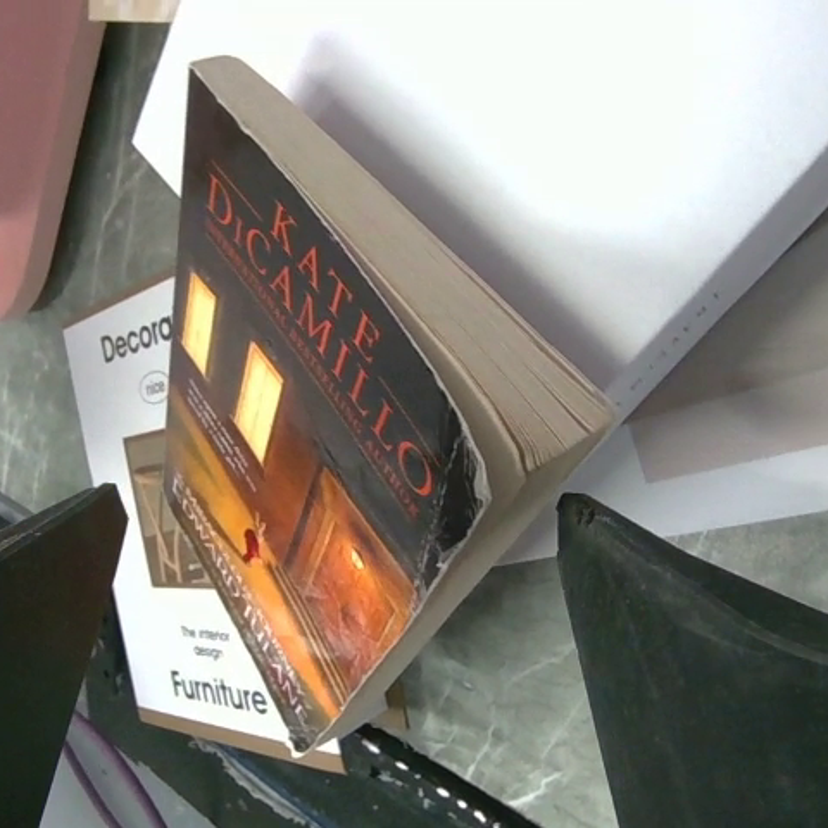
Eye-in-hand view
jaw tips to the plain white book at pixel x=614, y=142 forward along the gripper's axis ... 2 in
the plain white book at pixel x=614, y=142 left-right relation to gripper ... right
